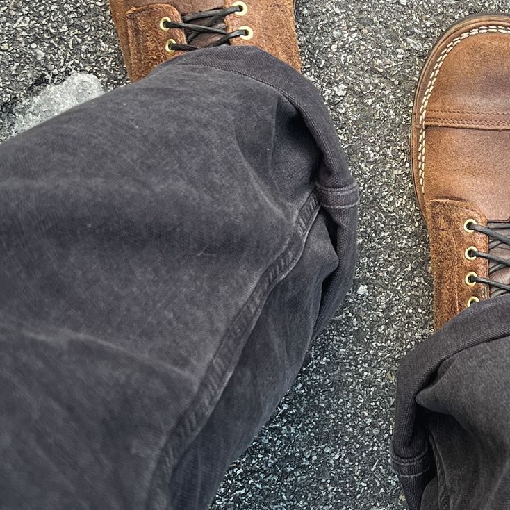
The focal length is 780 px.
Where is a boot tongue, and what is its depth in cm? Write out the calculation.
Pixel: (507, 253)
Edge pixels: (505, 220), (508, 285)
Apparent size = sqrt((508 - 505)^2 + (285 - 220)^2) = 65 px
Real size ≈ 3.8 cm
Depth = focal length * real size / apparent size = 780 * 3.8 / 65 = 45.6 cm
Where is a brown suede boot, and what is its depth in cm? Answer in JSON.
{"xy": [505, 169], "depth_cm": 46.5}
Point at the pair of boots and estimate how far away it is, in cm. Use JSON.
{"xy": [467, 83], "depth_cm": 45.6}
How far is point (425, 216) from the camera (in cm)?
46.2
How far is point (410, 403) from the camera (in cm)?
37.1
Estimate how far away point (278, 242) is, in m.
0.332
